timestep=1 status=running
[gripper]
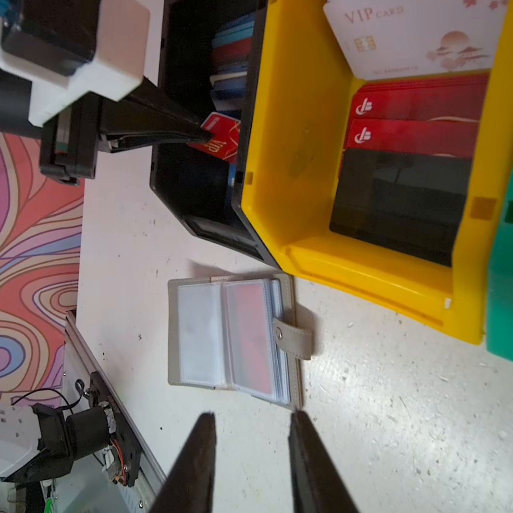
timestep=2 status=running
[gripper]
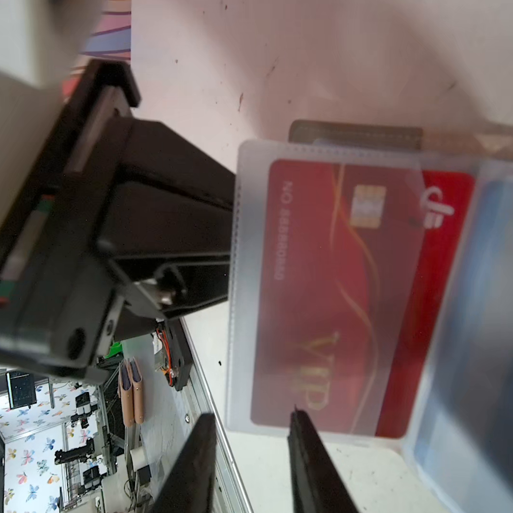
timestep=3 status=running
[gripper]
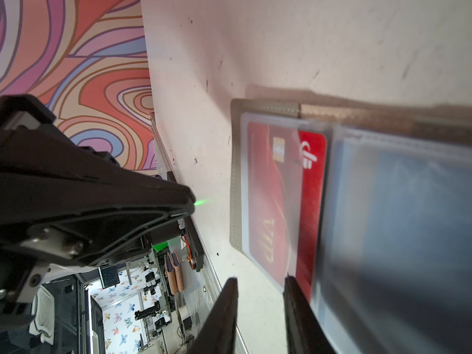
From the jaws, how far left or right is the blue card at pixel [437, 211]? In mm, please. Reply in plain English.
Laterally, the blue card at pixel [437, 211] lies away from the gripper tips by 48 mm to the right.
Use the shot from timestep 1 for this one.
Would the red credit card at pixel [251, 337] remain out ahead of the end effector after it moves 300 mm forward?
No.
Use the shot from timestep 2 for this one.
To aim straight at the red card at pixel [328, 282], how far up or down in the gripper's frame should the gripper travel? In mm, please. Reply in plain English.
In the tool frame, the red card at pixel [328, 282]'s up/down displacement from the approach line is 36 mm up.
